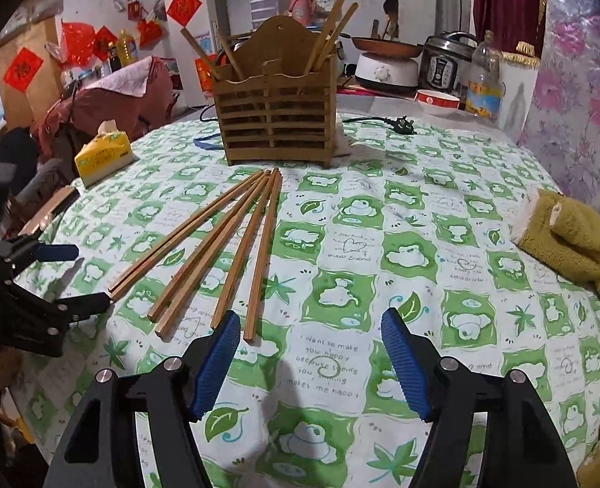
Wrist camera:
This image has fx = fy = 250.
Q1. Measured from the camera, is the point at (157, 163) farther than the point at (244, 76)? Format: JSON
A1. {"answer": true}

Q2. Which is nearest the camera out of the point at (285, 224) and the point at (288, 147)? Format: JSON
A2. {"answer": "point at (285, 224)"}

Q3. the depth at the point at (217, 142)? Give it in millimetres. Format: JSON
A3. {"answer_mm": 395}

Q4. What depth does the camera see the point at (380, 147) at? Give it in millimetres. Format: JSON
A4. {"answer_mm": 342}

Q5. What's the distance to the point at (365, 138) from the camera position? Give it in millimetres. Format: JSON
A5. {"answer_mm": 367}

